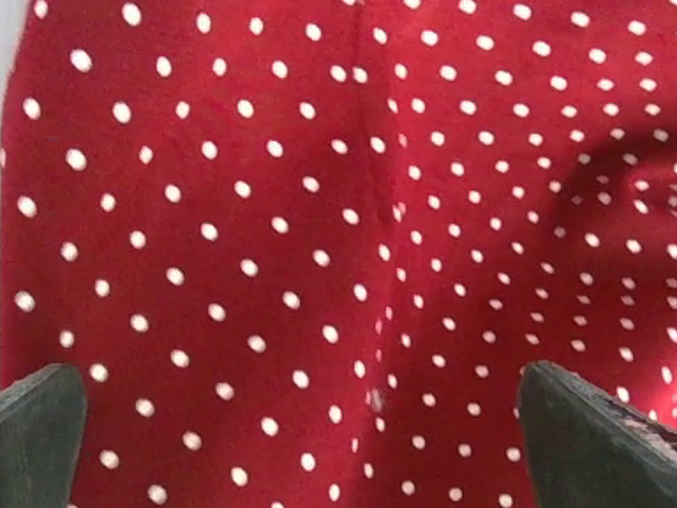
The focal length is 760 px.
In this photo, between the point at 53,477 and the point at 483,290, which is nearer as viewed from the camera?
the point at 53,477

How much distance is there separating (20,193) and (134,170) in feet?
0.08

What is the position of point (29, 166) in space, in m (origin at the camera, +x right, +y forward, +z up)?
(-0.062, 0.150, 0.017)

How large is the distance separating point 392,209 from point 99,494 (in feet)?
0.33

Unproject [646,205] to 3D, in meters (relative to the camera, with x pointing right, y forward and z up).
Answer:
(0.094, 0.238, 0.015)

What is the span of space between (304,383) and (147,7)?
0.09 m

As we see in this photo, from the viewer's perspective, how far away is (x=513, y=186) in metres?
0.22

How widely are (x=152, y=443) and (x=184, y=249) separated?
0.144 feet

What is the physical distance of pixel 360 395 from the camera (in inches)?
7.59

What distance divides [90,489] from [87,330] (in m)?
0.04

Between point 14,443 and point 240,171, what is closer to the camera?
point 14,443

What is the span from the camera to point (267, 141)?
17.3 cm

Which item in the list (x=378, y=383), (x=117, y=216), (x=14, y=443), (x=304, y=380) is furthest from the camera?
(x=378, y=383)

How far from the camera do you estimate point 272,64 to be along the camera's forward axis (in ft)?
0.56

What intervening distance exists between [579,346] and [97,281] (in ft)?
0.44

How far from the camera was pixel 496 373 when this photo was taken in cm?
21.2

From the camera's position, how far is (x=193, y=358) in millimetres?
169

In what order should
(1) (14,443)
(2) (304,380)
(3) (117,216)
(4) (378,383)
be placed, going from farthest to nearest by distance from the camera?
(4) (378,383) > (2) (304,380) > (3) (117,216) > (1) (14,443)

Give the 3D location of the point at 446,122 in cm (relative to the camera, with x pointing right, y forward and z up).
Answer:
(2.9, 20.9, 3.5)

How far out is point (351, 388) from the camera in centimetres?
19.0

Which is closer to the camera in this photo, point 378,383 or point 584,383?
point 584,383

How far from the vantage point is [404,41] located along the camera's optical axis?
19.6 centimetres

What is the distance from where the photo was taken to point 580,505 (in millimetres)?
116
